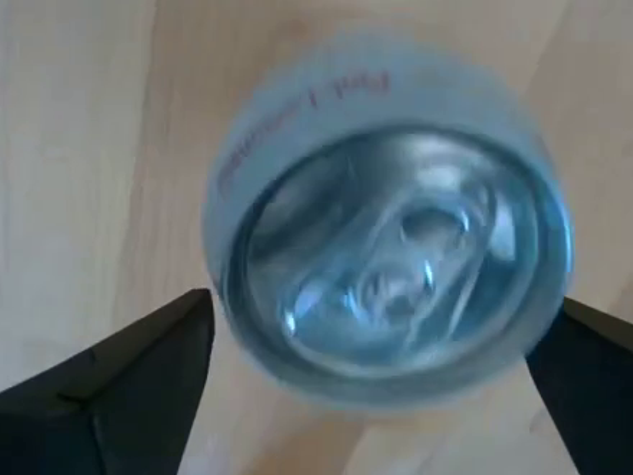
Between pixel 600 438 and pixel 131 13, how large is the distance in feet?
0.595

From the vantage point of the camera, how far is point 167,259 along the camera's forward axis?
20.8 centimetres

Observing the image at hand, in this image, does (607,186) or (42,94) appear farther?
(607,186)

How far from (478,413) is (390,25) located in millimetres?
207

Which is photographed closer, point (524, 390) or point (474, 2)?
point (474, 2)

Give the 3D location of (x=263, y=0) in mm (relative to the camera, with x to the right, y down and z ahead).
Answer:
(-19, -84, 164)

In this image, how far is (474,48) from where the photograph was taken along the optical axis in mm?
175

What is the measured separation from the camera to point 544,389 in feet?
0.315

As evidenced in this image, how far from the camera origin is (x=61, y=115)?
0.179 metres

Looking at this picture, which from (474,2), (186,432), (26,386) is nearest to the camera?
(26,386)

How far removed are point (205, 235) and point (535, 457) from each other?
0.236 metres

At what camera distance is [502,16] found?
170 millimetres

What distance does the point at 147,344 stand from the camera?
7.6cm

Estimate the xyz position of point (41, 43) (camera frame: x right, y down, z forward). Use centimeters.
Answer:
(-9.9, -7.0, 16.7)

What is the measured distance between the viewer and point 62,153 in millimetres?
185

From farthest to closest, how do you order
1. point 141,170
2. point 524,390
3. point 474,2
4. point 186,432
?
point 524,390 → point 141,170 → point 474,2 → point 186,432

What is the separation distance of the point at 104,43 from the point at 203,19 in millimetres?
37

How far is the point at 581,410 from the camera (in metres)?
0.084

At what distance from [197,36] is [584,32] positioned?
144 mm

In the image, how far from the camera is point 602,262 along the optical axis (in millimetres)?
220

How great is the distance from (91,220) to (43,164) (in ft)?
0.093

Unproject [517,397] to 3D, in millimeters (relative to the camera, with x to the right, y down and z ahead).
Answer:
(110, 88, 257)
